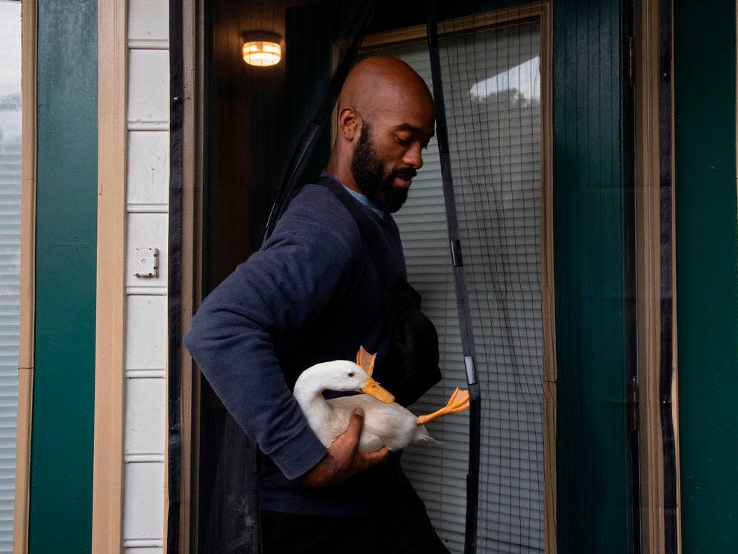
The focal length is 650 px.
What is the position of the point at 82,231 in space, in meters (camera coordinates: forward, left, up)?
(1.88, 0.82, 0.13)

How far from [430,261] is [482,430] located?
43cm

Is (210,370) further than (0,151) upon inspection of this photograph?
No

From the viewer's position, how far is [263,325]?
114cm

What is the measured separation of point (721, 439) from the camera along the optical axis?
1.80 m

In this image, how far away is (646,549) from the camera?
1.52 metres

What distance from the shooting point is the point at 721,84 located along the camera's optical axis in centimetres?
180

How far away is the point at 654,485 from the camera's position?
153 cm

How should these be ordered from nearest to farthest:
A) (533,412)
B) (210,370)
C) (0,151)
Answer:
1. (210,370)
2. (533,412)
3. (0,151)

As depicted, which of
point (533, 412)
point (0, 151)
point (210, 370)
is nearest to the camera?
point (210, 370)

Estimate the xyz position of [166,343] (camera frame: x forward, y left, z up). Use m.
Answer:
(1.75, 0.54, -0.18)

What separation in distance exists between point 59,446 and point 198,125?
3.37ft

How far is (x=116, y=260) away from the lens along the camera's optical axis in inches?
69.3

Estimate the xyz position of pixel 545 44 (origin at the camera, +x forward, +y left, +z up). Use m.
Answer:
(1.51, -0.41, 0.54)

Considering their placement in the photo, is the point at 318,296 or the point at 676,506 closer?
the point at 318,296

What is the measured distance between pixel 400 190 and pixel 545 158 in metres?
0.37

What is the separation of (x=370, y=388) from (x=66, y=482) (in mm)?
1160

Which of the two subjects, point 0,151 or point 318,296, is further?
point 0,151

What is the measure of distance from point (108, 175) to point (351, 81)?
75 cm

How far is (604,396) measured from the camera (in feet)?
5.07

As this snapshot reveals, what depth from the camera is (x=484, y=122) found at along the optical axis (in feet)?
4.74

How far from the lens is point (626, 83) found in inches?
60.6

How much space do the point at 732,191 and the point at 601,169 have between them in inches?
20.4
